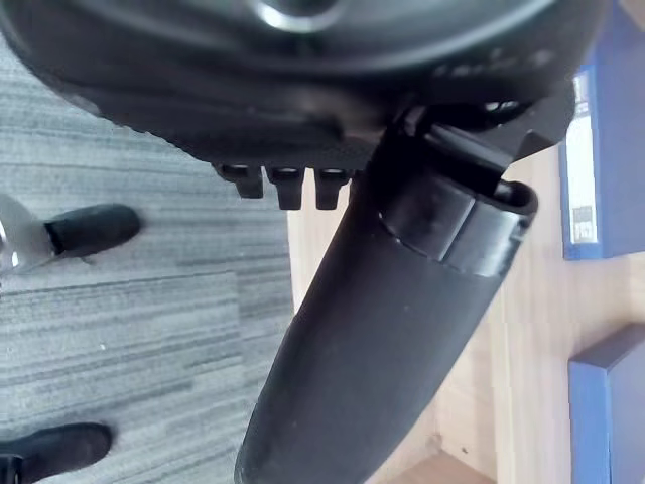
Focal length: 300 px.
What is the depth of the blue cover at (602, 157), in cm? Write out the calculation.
Real size ≈ 23.2 cm
Opposite edges: (602, 35), (602, 257)
Apparent size = 257 - 35 = 222 px
Distance = focal length * real size / apparent size = 300 * 23.2 / 222 = 31.4 cm
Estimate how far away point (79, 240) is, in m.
0.450
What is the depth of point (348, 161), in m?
0.081
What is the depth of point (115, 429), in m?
0.493
